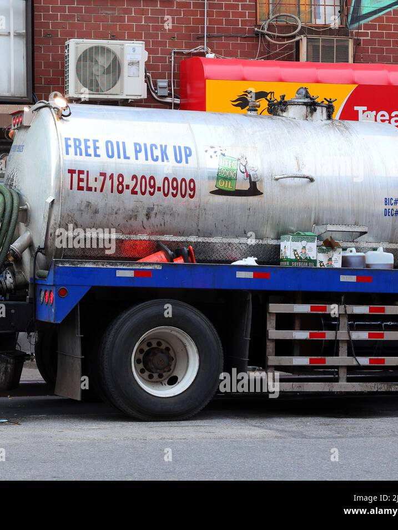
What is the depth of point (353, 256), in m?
9.305
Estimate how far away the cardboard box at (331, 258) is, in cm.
917.2
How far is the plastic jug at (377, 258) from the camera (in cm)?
932.0
